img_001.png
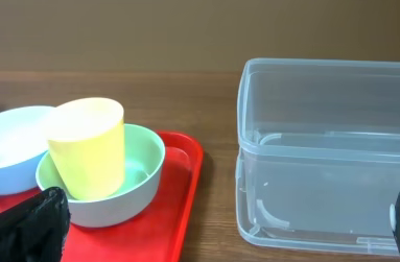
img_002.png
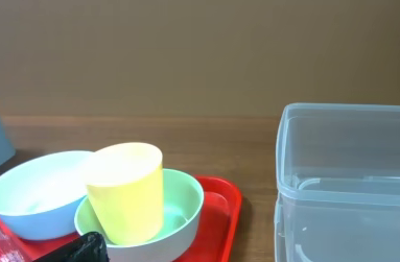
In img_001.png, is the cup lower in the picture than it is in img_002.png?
No
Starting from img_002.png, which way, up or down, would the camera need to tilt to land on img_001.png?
Down
